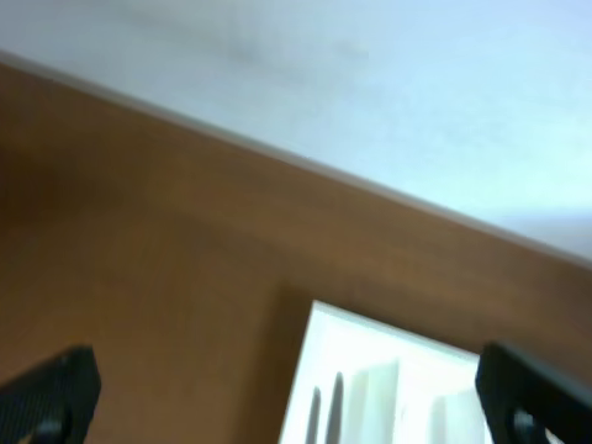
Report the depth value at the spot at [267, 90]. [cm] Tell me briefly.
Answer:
The spot at [267, 90] has a depth from the camera of 50.1 centimetres.
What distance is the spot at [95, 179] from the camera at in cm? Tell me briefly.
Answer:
The z-distance from the camera to the spot at [95, 179] is 48.6 centimetres.
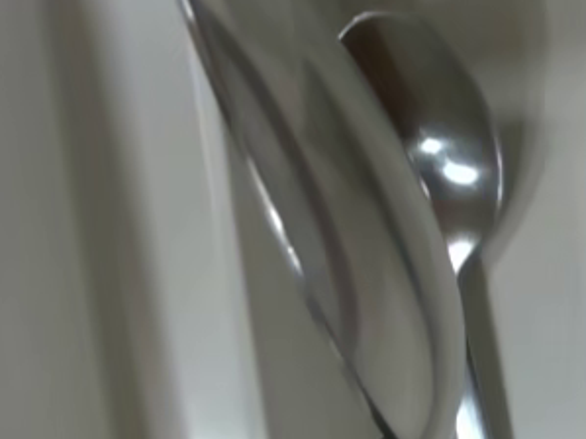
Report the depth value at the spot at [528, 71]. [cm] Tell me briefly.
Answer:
The spot at [528, 71] has a depth from the camera of 15.5 centimetres.
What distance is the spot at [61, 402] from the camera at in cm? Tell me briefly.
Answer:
The z-distance from the camera to the spot at [61, 402] is 22.4 centimetres.
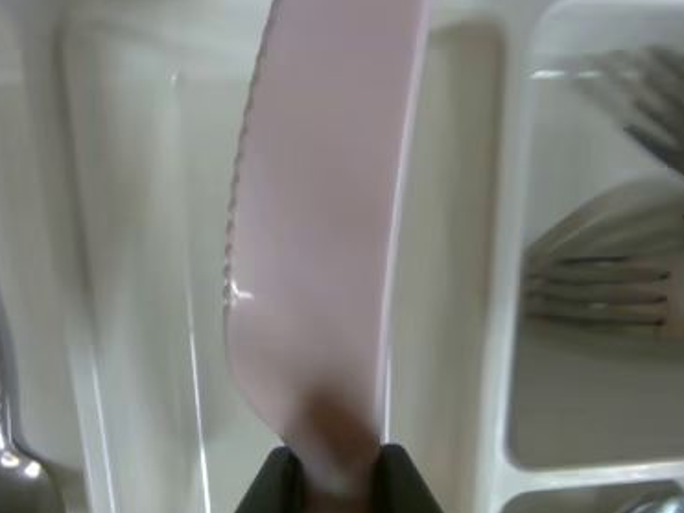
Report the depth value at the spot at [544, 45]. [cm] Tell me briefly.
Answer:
The spot at [544, 45] has a depth from the camera of 14.9 centimetres.
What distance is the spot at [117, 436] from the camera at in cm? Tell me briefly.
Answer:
The z-distance from the camera to the spot at [117, 436] is 17.0 centimetres.
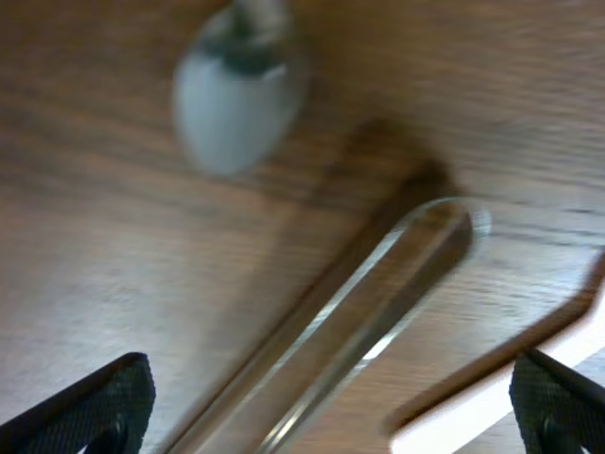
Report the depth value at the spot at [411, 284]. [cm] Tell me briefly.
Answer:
The spot at [411, 284] has a depth from the camera of 12.9 centimetres.
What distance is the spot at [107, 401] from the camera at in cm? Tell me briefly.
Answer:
The z-distance from the camera to the spot at [107, 401] is 8.1 centimetres.
